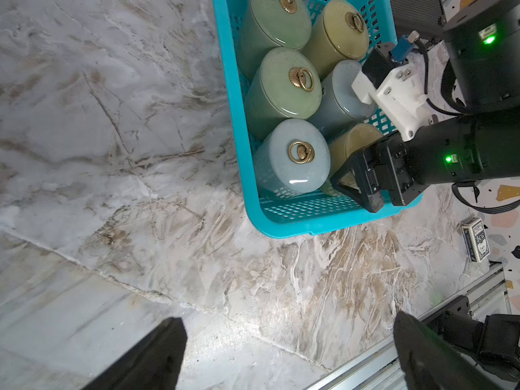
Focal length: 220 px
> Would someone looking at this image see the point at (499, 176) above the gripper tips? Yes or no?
yes
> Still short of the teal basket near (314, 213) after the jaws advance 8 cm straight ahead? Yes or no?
yes
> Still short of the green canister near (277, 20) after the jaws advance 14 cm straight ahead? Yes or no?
yes
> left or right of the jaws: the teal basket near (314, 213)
right
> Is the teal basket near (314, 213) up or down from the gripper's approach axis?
down
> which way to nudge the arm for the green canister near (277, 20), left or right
left
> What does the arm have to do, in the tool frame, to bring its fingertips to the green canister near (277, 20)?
left: 1.4 cm / up: 14.6 cm / forward: 23.8 cm
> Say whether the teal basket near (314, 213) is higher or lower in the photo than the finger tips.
higher
